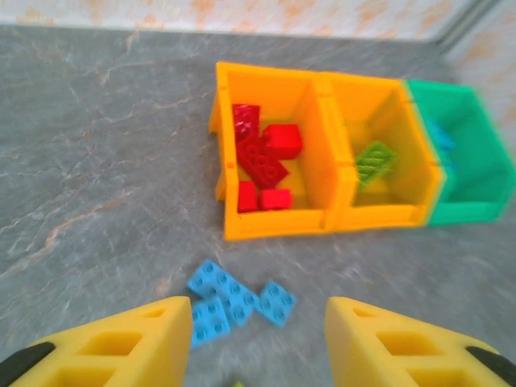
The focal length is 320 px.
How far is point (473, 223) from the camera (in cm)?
44.0
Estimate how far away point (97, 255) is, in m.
0.299
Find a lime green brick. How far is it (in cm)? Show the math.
Pixel: (375, 161)
Edges: (362, 150), (380, 176)
Apparent span = √((380 - 362)² + (176 - 150)²) = 32 px
Actual span ≈ 3.8 cm
Distance from the camera = focal length · actual span / apparent span = 320 · 3.8 / 32 = 38.0 cm
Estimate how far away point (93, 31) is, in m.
0.405
